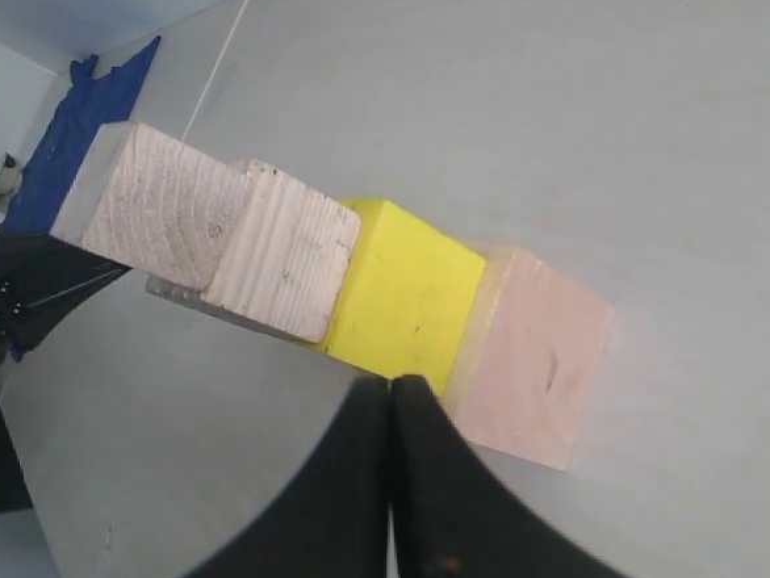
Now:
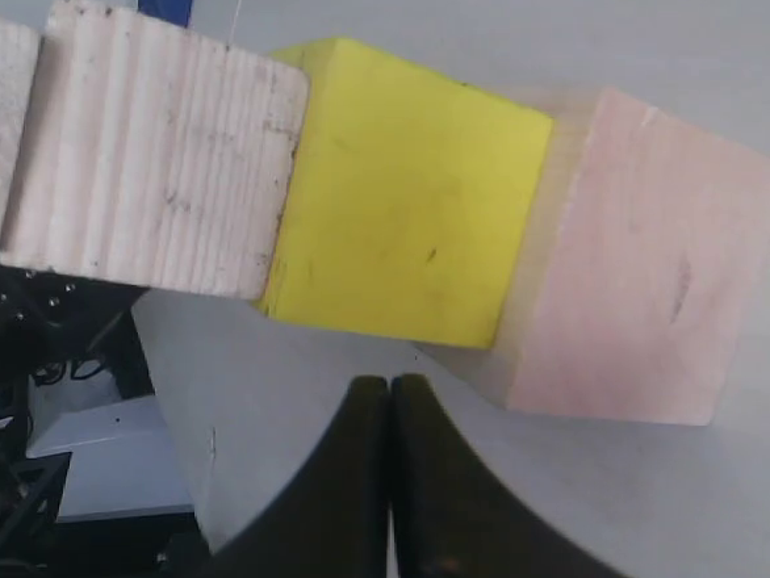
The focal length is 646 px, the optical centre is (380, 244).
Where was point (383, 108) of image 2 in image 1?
[402, 240]
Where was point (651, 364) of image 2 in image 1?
[532, 420]
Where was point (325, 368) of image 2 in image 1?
[251, 457]
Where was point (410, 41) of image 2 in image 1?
[354, 195]
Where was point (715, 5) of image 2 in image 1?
[572, 206]
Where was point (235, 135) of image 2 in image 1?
[323, 245]
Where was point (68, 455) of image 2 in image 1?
out of view
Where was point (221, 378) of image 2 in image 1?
[125, 477]
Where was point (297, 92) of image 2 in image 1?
[358, 226]
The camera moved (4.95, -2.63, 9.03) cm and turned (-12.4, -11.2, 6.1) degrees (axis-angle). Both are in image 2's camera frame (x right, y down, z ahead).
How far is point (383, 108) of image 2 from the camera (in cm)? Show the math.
In image 1: (402, 240)
Lens distortion: small
Without the rotation = (402, 240) rotated by (12.4, 11.2, -6.1) degrees = (525, 86)
Parallax in x = 525 - 383 = 142 px
Pixels from centre = 525 - 380 = 145 px
Depth = (focal length * move right - pixels from centre * move ahead) / parallax = (646 * 4.95 - 145 * 9.03) / 142 = (3197.7 - 1309.35) / 142 = 1888.35 / 142 = 13.3 cm
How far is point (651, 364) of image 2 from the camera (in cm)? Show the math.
In image 1: (532, 420)
Lens distortion: small
Without the rotation = (532, 420) rotated by (12.4, 11.2, -6.1) degrees = (678, 258)
Parallax in y = 258 - 364 = -106 px
Pixels from centre = 258 - 244 = 14 px
Depth = (focal length * move down - pixels from centre * move ahead) / parallax = (646 * (-2.63) - 14 * 9.03) / (-106) = (-1698.98 - 126.42) / (-106) = -1825.4 / (-106) = 17.2 cm
